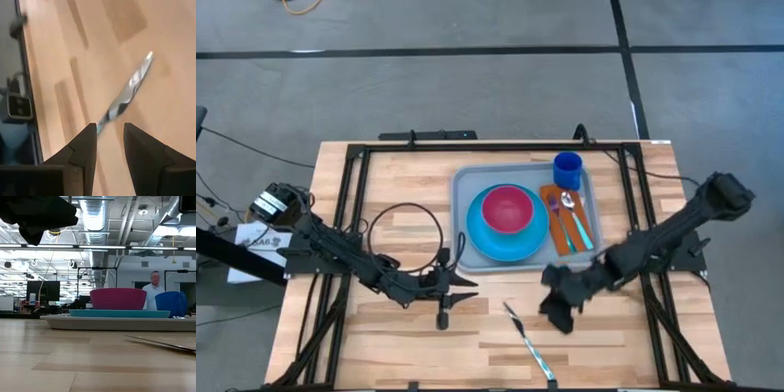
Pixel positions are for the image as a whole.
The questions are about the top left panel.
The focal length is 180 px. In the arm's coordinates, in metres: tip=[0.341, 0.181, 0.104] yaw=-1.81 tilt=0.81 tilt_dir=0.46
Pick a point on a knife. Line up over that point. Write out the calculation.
Knife: pixel (128, 89)
Spot straight below the gripper: (158, 134)
Gap right in the image ≈ -0.034 m
Gap up in the image ≈ 0.059 m
Image right, in the arm's axes = (cos(yaw), sin(yaw)) = (cos(-1.81), sin(-1.81)) = (-0.237, -0.972)
Image up, in the arm's axes = (-sin(yaw), cos(yaw)) = (0.972, -0.237)
Move = gap right × image right + gap up × image up = -0.034 × (-0.237, -0.972) + 0.059 × (0.972, -0.237) = (0.065, 0.019) m
Goal = tip + move = (0.341, 0.181) + (0.065, 0.019) = (0.406, 0.200) m
Distance to move = √(0.065² + 0.019²) = 0.068 m
Lined up to begin with (within 0.02 m)? 0.068 ≥ 0.02, so no
